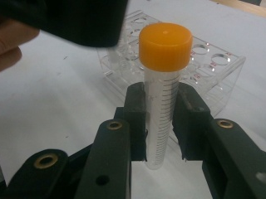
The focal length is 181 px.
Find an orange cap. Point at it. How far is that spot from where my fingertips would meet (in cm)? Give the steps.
Where the fingertips would meet: pixel (160, 110), depth ≈ 11.2 cm
Orange cap: pixel (165, 46), depth ≈ 6.1 cm
Forward = object depth - fingertip depth = 6.1 - 11.2 = -5.1 cm
Right of the fingertips ≈ -0.2 cm
Down from the fingertips ≈ -2.5 cm
Total distance = √(forward² + right² + down²) = √((-5.1)² + (-0.2)² + (-2.5)²) = 5.7 cm
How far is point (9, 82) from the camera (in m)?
0.272
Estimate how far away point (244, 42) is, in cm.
31.3
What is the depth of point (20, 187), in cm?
4.6
